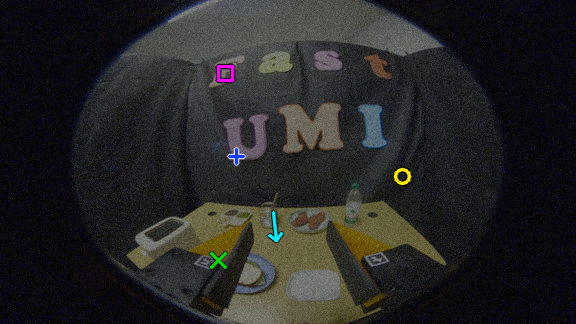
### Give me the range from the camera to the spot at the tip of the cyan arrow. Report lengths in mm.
521 millimeters

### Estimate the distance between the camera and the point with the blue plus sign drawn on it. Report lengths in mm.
845 millimeters

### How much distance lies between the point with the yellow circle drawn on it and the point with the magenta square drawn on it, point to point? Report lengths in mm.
1396 millimeters

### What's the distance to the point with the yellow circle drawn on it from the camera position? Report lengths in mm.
737 millimeters

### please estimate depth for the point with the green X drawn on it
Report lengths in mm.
65 millimeters

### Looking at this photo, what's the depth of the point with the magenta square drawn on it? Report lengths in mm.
728 millimeters

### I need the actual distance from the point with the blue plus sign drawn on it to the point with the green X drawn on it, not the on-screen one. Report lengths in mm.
846 millimeters

